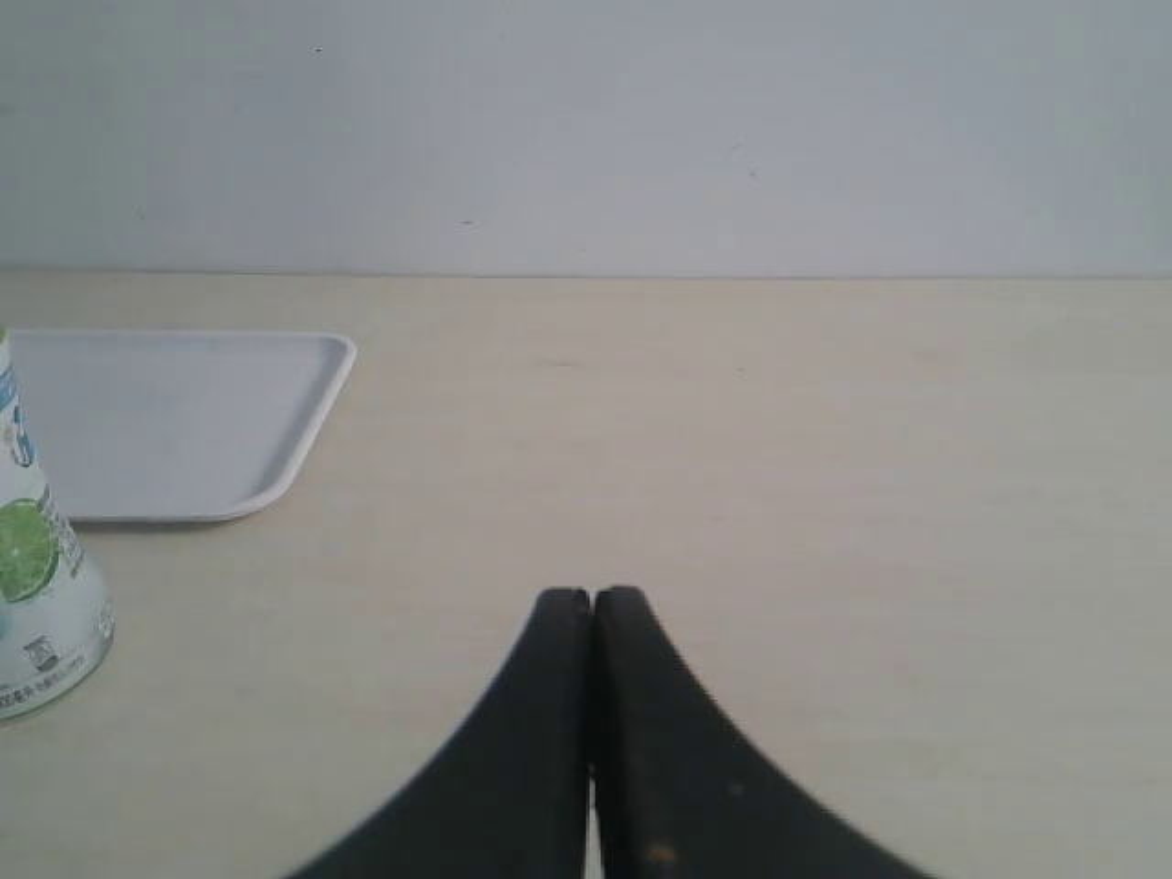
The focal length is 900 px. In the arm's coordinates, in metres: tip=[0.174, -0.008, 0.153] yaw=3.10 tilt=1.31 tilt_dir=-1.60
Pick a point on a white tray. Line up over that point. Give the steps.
White tray: pixel (152, 425)
Where the gripper would land: below the picture
Gap right in the picture ≈ -0.235 m
Gap up in the picture ≈ 0.313 m
Picture right, in the arm's axes = (cos(yaw), sin(yaw)) = (cos(3.10), sin(3.10)) = (-0.999, 0.042)
Picture up, in the arm's axes = (-sin(yaw), cos(yaw)) = (-0.042, -0.999)
Move = gap right * picture right + gap up * picture up = -0.235 * (-0.999, 0.042) + 0.313 * (-0.042, -0.999) = (0.222, -0.323) m
New position = tip + move = (0.174, -0.008) + (0.222, -0.323) = (0.396, -0.331) m
Length of the move = sqrt(0.222^2 + (-0.323)^2) = 0.392 m
Lined up to begin with (within 0.02 m)? 0.392 >= 0.02, so no
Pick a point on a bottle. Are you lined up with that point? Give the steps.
Bottle: pixel (55, 599)
Where the gripper would land: below the picture
Gap right in the picture ≈ -0.198 m
Gap up in the picture ≈ 0.154 m
Picture right, in the arm's axes = (cos(yaw), sin(yaw)) = (cos(3.10), sin(3.10)) = (-0.999, 0.042)
Picture up, in the arm's axes = (-sin(yaw), cos(yaw)) = (-0.042, -0.999)
Move = gap right * picture right + gap up * picture up = -0.198 * (-0.999, 0.042) + 0.154 * (-0.042, -0.999) = (0.191, -0.162) m
New position = tip + move = (0.174, -0.008) + (0.191, -0.162) = (0.365, -0.170) m
Length of the move = sqrt(0.191^2 + (-0.162)^2) = 0.250 m
Lined up (within 0.02 m)? 0.250 >= 0.02, so no
